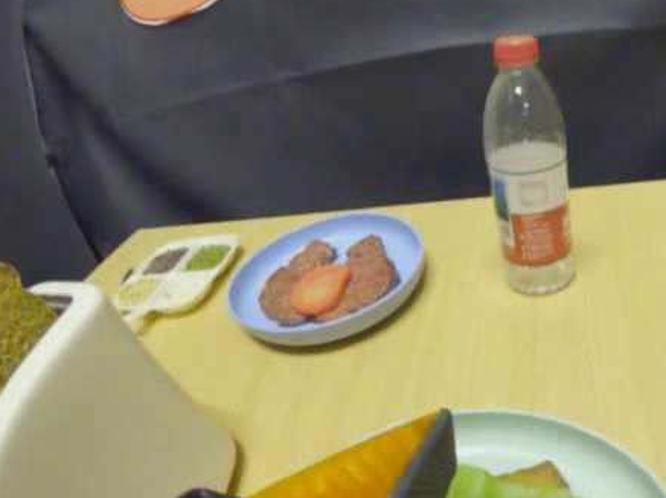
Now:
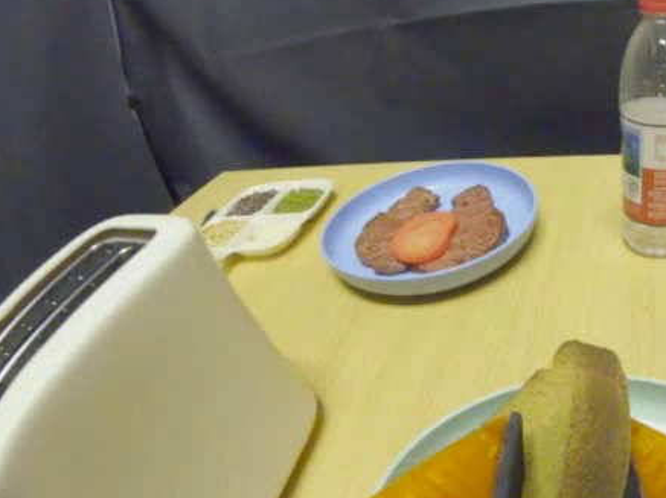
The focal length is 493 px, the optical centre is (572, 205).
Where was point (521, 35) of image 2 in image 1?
[408, 82]
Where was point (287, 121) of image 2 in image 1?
[194, 176]
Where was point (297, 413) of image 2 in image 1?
[219, 455]
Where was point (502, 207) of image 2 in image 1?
[392, 256]
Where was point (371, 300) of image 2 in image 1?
[276, 351]
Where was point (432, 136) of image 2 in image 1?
[330, 185]
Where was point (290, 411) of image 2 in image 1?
[212, 454]
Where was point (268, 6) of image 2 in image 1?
[171, 62]
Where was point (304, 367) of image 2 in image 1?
[220, 415]
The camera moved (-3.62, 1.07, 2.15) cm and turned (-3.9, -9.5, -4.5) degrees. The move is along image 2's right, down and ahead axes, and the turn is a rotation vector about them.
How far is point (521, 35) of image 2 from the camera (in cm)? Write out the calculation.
In image 1: (408, 82)
Lens distortion: too large to triangulate
Depth by eye ≈ 64.4 cm
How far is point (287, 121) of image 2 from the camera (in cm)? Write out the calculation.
In image 1: (194, 176)
Lens distortion: too large to triangulate
Depth by eye ≈ 72.1 cm
